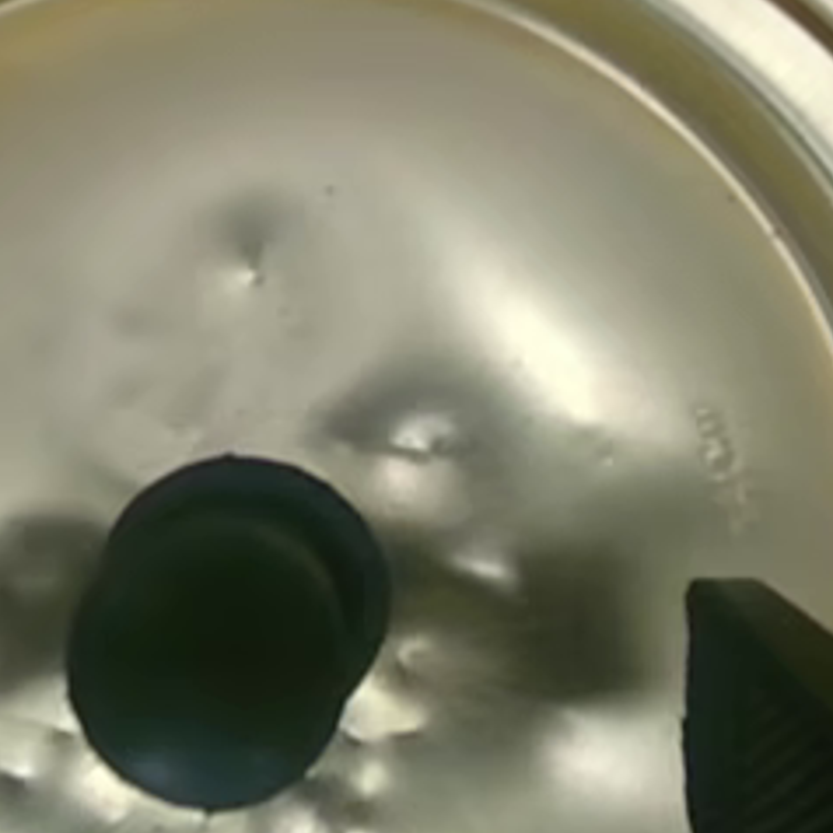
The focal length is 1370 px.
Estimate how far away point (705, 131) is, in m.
0.14
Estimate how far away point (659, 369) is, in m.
0.14
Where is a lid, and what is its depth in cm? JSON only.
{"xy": [453, 264], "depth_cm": 13.9}
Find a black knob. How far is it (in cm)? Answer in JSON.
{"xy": [222, 631], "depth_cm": 10.9}
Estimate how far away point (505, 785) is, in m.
0.14
